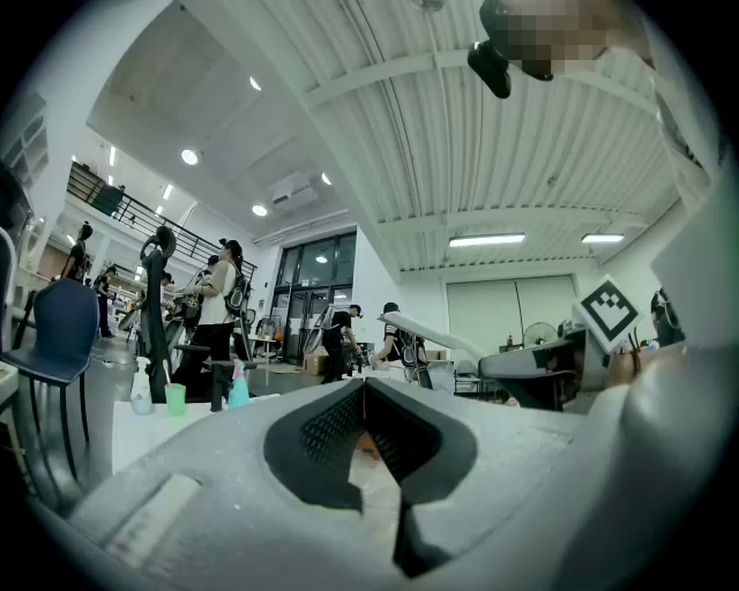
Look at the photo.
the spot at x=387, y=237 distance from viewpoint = 9.5 ft
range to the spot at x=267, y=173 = 13.8 ft
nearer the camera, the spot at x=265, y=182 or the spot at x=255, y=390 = the spot at x=255, y=390
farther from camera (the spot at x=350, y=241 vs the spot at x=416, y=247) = the spot at x=350, y=241
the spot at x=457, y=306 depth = 12.3 ft
